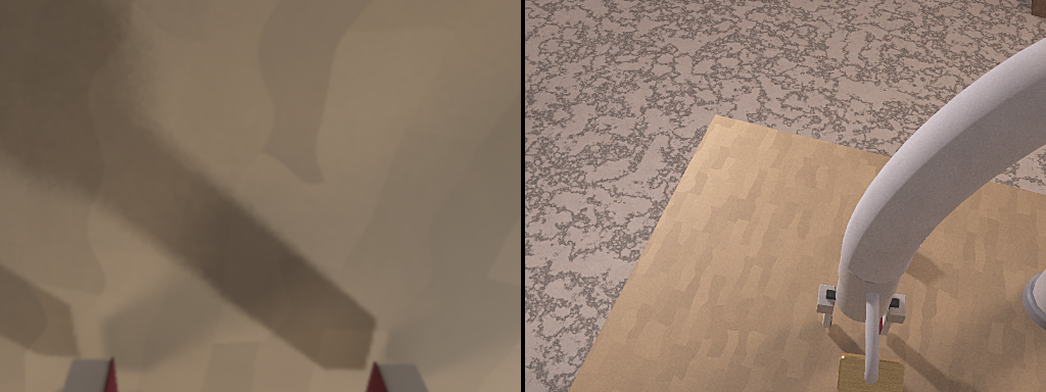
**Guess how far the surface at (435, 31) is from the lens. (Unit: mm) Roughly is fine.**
Close to 94mm.

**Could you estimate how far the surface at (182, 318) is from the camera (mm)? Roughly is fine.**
Roughly 120mm from the viewpoint.

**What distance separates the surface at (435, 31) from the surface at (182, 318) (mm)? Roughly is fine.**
It comes to 83mm.

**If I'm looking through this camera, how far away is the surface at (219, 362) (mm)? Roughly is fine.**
Close to 128mm.

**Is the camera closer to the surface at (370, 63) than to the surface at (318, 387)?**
Yes

